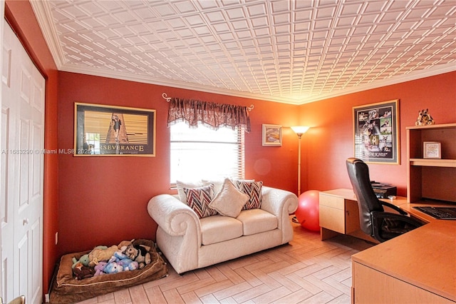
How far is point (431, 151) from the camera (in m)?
2.613
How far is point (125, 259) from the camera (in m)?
2.467
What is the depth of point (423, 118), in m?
2.619
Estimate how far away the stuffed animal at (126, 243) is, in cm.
285.4
